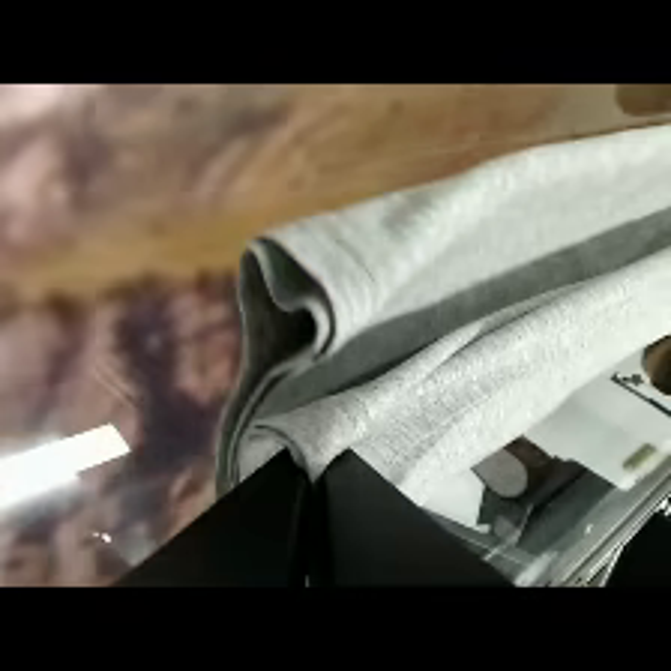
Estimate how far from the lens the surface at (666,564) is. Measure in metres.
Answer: It's 0.758 metres away.
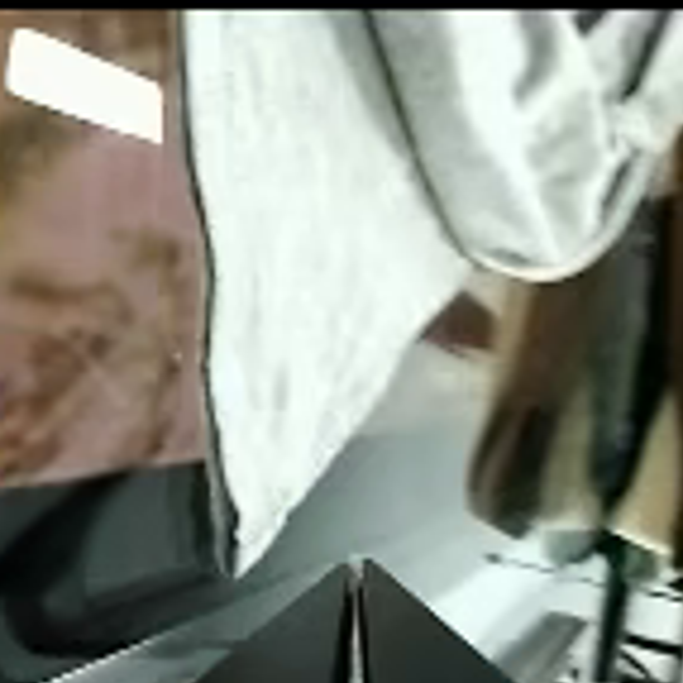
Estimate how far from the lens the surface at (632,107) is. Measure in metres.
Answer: It's 0.494 metres away.
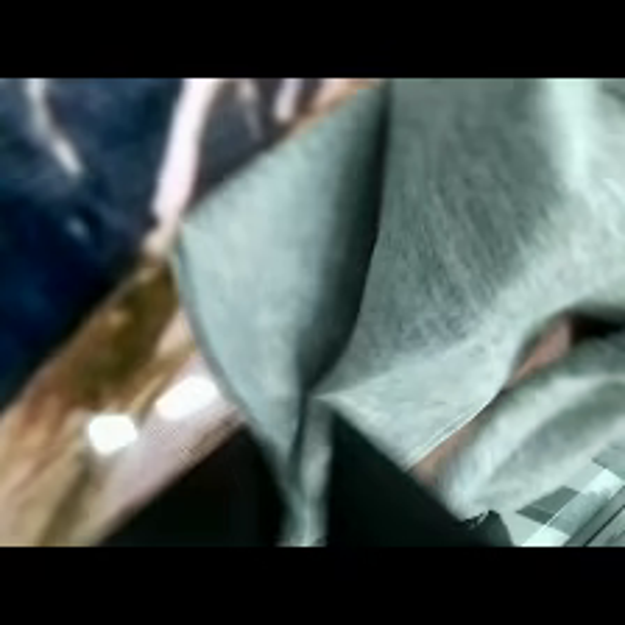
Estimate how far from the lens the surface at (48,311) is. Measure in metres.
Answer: It's 0.119 metres away.
